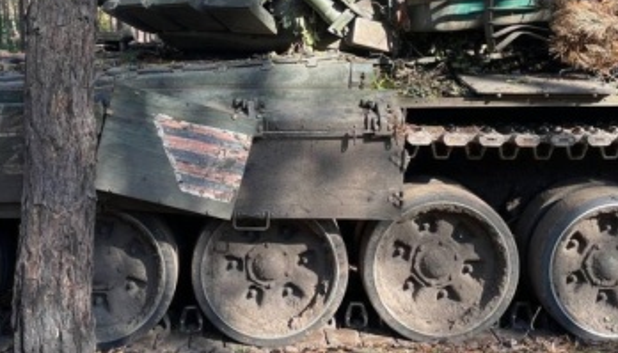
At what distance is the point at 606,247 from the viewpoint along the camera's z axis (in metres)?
6.37

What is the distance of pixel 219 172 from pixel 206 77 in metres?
0.64

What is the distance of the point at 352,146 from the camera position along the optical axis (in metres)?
5.78

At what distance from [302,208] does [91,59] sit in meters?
1.79

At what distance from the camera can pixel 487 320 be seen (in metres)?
6.26

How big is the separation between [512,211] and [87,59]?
3513mm

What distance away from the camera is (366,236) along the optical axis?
617 centimetres

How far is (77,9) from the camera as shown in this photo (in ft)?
14.8

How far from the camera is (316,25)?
6.30 metres

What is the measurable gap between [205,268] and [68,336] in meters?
1.44

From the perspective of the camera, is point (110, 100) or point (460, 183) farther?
point (460, 183)

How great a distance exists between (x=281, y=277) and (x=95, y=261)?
1.24 metres

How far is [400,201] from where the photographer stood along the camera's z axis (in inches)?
230

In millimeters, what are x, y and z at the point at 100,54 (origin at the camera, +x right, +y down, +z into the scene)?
(-1647, -966, 7185)

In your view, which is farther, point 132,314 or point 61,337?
point 132,314

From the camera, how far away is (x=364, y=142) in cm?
578

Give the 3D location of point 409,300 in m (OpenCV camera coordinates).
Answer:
(0.68, 0.84, 6.37)

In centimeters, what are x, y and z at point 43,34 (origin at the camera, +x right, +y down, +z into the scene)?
(-131, -70, 448)

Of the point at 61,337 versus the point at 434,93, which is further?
the point at 434,93

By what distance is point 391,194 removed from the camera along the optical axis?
19.1 feet

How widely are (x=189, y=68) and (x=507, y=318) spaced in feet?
9.23
